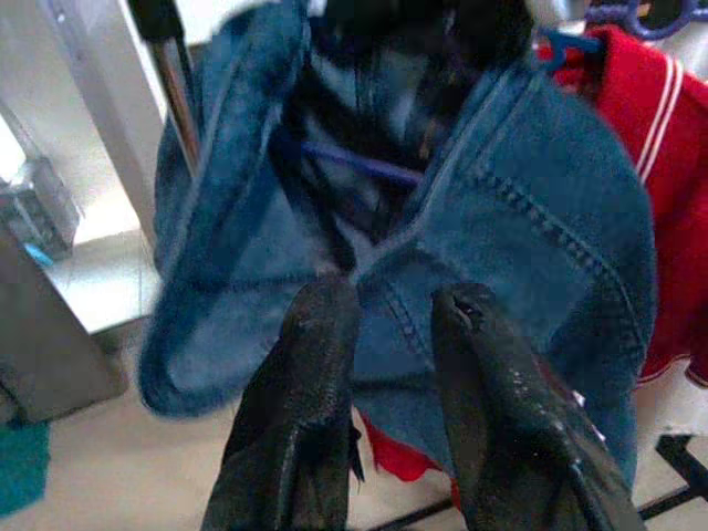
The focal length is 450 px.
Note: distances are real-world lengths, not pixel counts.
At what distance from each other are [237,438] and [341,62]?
21.6 centimetres

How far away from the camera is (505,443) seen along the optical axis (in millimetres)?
62

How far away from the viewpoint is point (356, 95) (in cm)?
23.9

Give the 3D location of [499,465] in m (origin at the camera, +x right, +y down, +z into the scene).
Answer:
(0.019, 0.028, 0.063)

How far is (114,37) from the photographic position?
2.714 feet

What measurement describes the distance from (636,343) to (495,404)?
0.235m

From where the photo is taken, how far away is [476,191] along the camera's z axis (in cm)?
20.9

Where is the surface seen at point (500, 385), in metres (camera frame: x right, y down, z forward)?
(0.020, 0.017, 0.064)

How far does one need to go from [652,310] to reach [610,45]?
152mm

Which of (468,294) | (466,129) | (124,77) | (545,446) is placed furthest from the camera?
(124,77)

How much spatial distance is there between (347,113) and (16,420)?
1.063m

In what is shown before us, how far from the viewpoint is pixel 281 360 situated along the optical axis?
70mm

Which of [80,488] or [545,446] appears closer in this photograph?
[545,446]

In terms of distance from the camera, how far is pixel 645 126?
0.258 meters

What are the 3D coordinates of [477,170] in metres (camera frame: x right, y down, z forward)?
(0.053, -0.043, 0.205)

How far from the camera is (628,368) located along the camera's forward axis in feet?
0.862

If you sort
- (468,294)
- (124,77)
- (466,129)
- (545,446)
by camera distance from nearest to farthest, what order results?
(545,446)
(468,294)
(466,129)
(124,77)

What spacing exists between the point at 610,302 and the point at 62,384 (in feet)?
3.414

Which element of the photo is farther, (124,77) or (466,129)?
(124,77)

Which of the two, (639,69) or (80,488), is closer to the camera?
(639,69)

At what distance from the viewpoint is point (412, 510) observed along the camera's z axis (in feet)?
2.777

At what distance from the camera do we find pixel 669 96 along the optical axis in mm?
253
